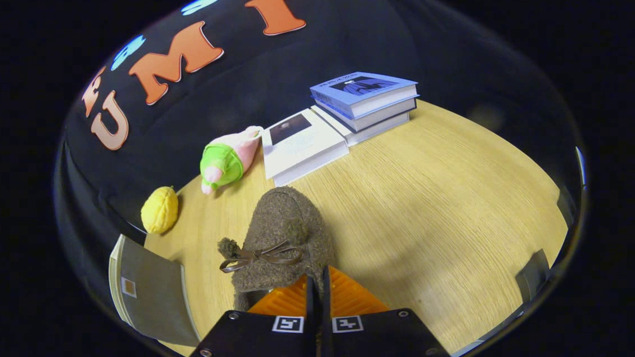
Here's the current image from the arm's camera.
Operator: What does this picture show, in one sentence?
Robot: It shows a wide-angle view from a gripper of a wooden table with a brown fuzzy item, books and a soft toy in front of a dark backdrop with colourful letters.
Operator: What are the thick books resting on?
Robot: The wooden table
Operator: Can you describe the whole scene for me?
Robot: A gripper reaches over a light wooden table holding a brown fuzzy slipper-like item with a bow, some thick books, a pink and green soft toy and a yellow object. A dark cloth hangs behind the table, with orange and blue letters on it. A grey box-like object sits at the left edge of the table.
Operator: How far from the camera would you say the point at (431, 208) is? (in cm) Round it.
Robot: About 20 cm.
